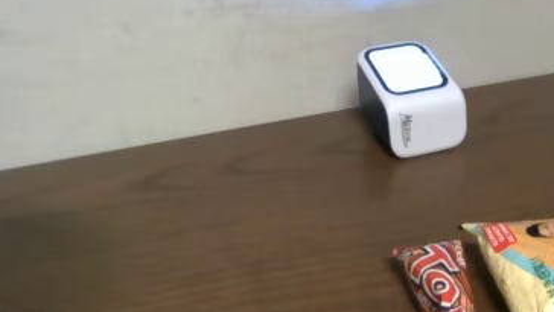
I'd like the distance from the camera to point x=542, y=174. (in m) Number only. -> 0.449
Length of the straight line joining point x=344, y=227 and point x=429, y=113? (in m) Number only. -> 0.159
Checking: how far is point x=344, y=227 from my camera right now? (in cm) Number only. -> 41.9
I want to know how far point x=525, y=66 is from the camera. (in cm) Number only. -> 66.7
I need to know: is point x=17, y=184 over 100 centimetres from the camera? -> no
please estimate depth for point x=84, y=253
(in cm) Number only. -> 44.0
